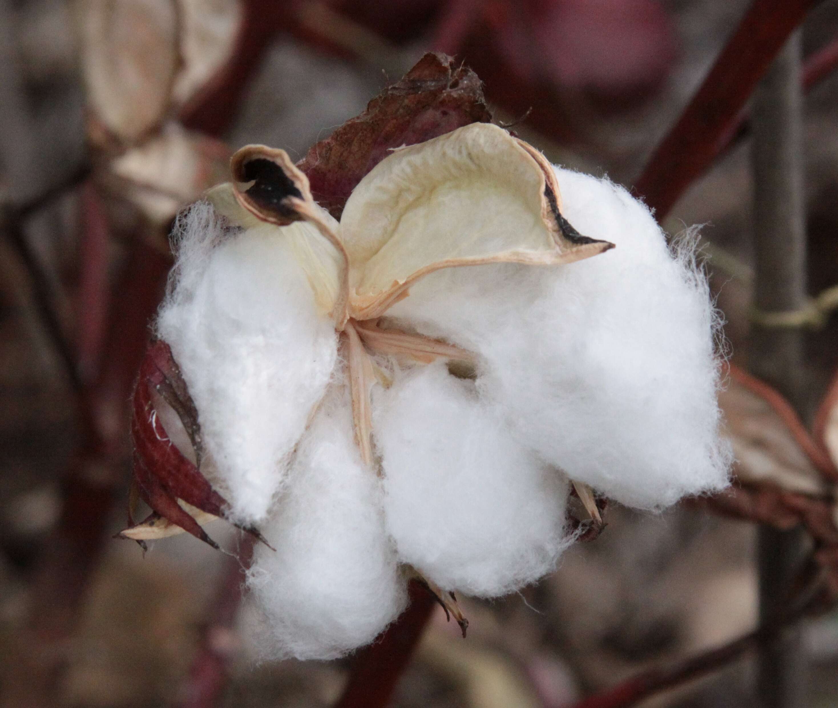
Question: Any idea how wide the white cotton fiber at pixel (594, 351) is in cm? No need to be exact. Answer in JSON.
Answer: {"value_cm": 4}

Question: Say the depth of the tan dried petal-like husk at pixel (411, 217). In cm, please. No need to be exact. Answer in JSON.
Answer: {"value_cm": 17}

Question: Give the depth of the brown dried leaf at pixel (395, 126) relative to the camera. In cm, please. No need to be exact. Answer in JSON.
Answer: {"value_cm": 17}

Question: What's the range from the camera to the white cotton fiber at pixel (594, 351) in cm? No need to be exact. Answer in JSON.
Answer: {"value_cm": 16}

